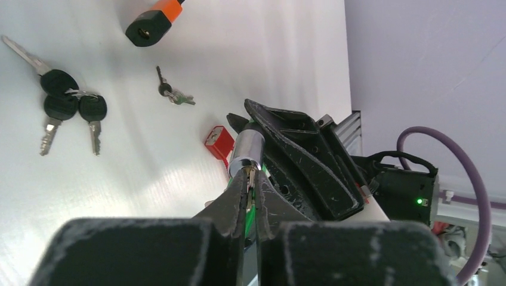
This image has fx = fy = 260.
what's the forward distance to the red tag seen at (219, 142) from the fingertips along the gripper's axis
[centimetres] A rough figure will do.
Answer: approx. 13 cm
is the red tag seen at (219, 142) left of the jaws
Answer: yes
